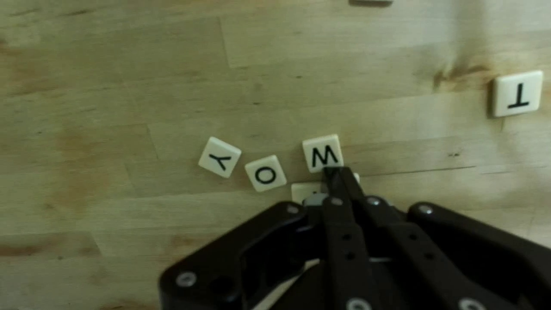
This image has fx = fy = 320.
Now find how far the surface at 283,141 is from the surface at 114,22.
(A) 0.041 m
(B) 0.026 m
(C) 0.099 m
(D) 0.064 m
(C) 0.099 m
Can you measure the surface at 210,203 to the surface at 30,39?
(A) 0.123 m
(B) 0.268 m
(A) 0.123 m
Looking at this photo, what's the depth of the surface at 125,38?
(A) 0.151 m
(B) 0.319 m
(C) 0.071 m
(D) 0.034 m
(A) 0.151 m
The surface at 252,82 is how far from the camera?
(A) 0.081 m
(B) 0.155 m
(B) 0.155 m
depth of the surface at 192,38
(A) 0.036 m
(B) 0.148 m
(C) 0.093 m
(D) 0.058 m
(B) 0.148 m
